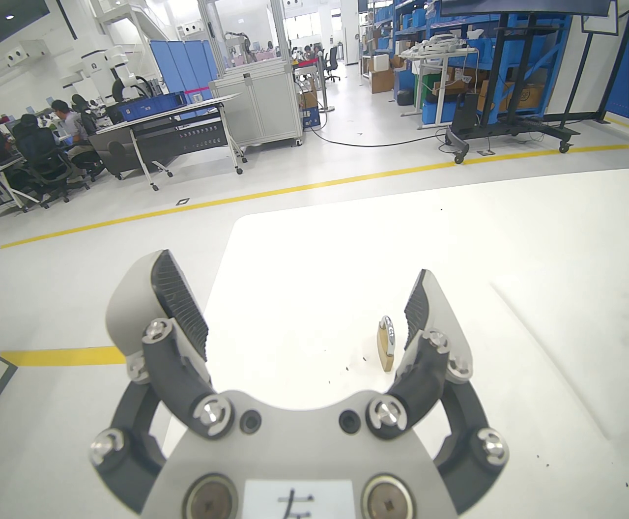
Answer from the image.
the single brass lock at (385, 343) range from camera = 0.243 meters.
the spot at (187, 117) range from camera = 2.430 meters.
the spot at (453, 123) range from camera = 2.064 meters.
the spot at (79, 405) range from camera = 1.004 meters.
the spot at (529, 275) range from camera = 0.307 meters.
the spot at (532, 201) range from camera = 0.411 meters.
